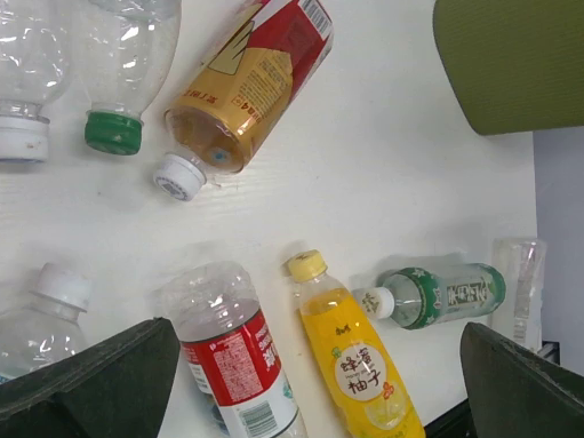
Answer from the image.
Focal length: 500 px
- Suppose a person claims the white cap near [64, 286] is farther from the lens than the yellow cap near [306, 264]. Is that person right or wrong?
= wrong
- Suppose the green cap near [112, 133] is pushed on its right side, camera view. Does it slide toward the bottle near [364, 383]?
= no
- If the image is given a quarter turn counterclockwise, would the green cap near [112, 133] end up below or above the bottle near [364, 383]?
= below
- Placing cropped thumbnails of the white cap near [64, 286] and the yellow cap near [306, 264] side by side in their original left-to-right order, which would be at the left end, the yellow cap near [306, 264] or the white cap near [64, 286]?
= the white cap
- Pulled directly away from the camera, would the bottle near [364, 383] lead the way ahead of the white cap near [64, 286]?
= yes
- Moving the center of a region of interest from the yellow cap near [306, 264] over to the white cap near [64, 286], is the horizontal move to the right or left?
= left
